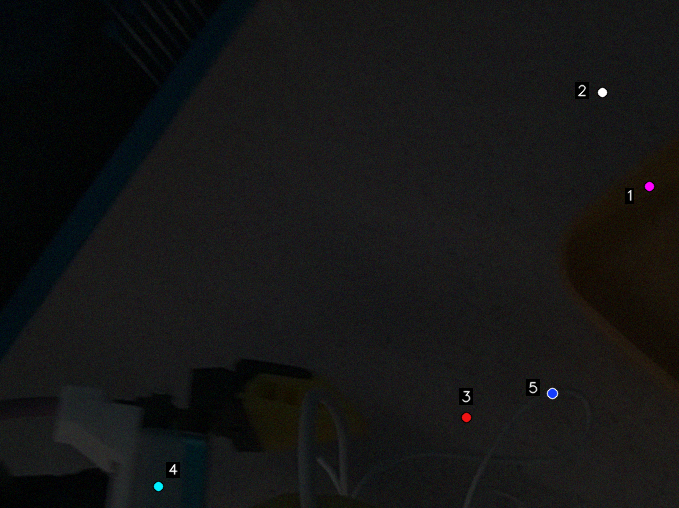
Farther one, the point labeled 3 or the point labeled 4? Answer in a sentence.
Depth comparison of the point labeled 3 and the point labeled 4: the farther is the point labeled 3.
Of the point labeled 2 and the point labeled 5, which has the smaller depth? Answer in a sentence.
Between the point labeled 2 and the point labeled 5, the lens is nearest to the point labeled 5.
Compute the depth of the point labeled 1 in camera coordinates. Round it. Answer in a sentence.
The distance from the camera to the point labeled 1 is 0.42 meters.
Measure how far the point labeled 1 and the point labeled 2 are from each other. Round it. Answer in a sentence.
Taking depth into account, the point labeled 1 and the point labeled 2 are 0.14 meters apart.
